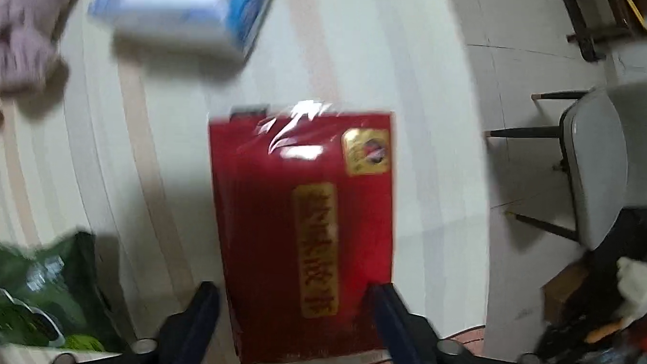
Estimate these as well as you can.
the red flat pack at pixel (302, 226) physical width: 63 mm.
the red flat pack at pixel (302, 226) observed depth: 101 mm.
